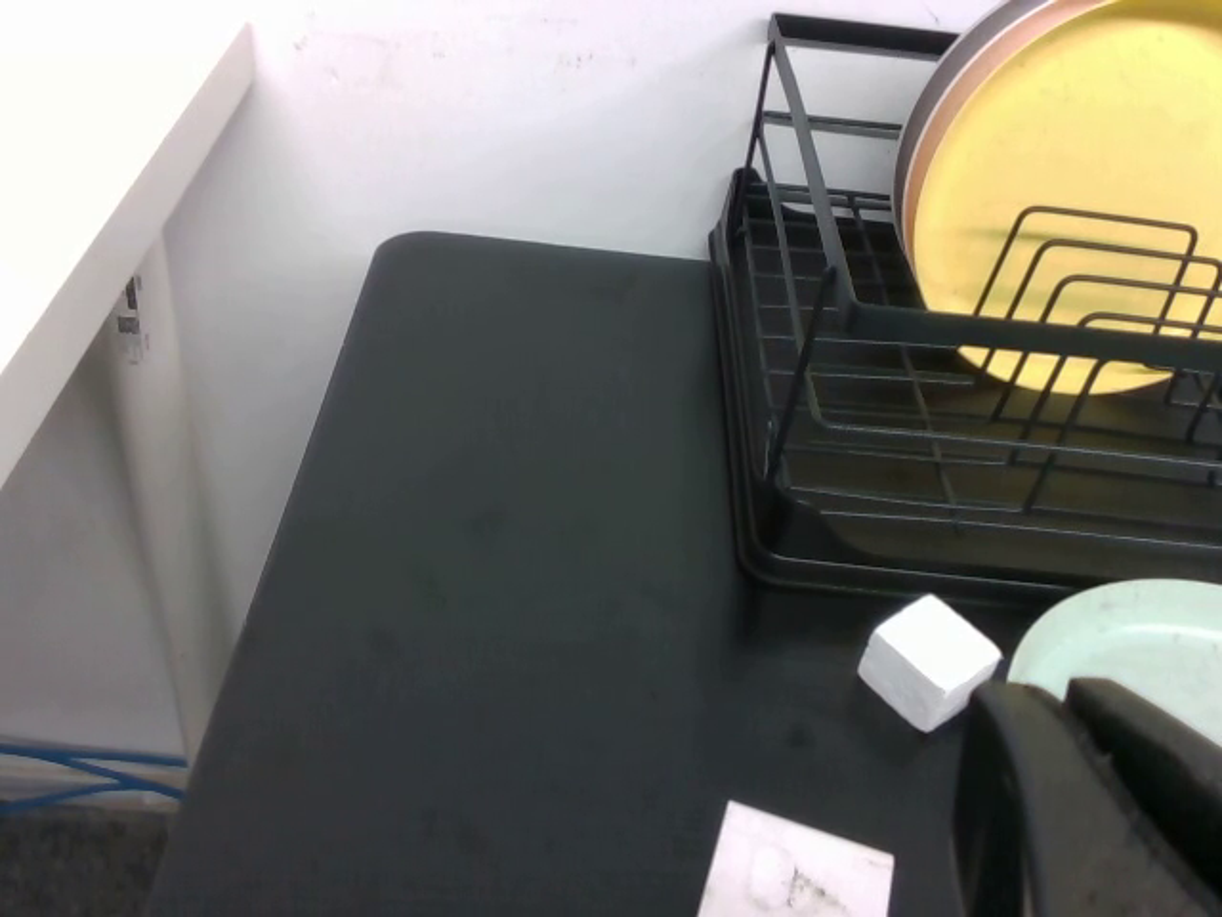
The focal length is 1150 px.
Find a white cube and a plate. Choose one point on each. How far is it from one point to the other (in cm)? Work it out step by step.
White cube: pixel (927, 658), depth ≈ 43.1 cm
Plate: pixel (1148, 635), depth ≈ 47.3 cm
Offset across the image ≈ 10.1 cm
Depth offset = 47.3 - 43.1 = 4.2 cm
Total distance = sqrt(offset across the image^2 + depth offset^2) = sqrt(10.1^2 + 4.2^2) = 10.9 cm
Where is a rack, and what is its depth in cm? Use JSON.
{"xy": [892, 469], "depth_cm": 53.2}
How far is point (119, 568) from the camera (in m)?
0.886
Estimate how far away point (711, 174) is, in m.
0.700
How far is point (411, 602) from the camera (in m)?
0.459
